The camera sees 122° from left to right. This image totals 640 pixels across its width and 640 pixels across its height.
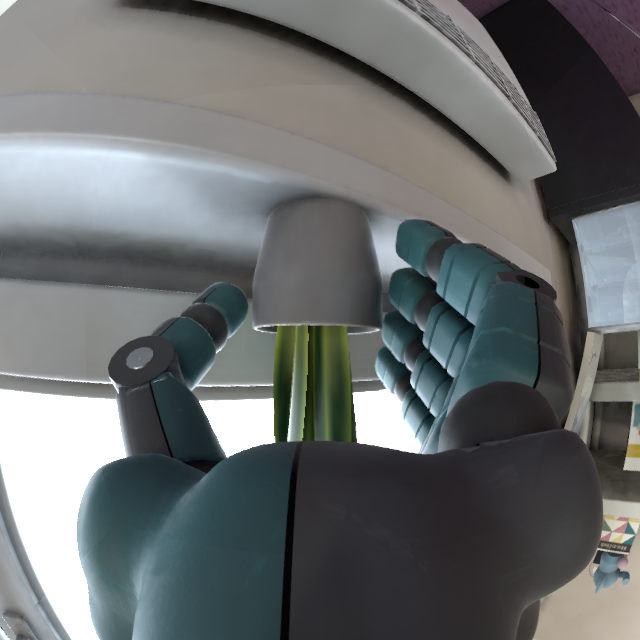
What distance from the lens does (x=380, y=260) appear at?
25.6 centimetres

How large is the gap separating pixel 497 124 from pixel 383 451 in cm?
40.2

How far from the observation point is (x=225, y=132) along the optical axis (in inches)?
4.50

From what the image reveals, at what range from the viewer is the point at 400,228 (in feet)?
0.470

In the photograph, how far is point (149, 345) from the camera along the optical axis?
0.376ft

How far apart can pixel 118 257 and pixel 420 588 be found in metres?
0.296

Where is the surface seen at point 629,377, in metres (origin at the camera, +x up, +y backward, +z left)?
(-0.156, -0.491, -0.842)

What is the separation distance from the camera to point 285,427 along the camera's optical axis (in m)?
0.174

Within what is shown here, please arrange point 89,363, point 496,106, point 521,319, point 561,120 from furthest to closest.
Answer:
point 561,120
point 496,106
point 89,363
point 521,319

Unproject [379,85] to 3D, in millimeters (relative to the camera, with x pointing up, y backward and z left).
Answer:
(253, -250, -64)

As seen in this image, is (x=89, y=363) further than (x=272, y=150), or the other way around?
(x=89, y=363)

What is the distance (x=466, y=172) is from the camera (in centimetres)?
31.6

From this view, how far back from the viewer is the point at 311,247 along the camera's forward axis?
0.139m

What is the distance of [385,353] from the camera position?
18.9 cm

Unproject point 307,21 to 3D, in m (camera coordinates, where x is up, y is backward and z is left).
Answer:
(0.252, -0.163, 0.011)

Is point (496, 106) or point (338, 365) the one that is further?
point (496, 106)

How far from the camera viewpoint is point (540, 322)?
2.51 inches

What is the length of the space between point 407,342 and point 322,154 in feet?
0.365

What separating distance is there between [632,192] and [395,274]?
24.07 inches

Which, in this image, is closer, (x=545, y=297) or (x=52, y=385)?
(x=545, y=297)

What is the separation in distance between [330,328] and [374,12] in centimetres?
26.1

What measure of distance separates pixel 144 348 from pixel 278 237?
0.275ft

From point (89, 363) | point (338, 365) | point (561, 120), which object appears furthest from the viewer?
point (561, 120)
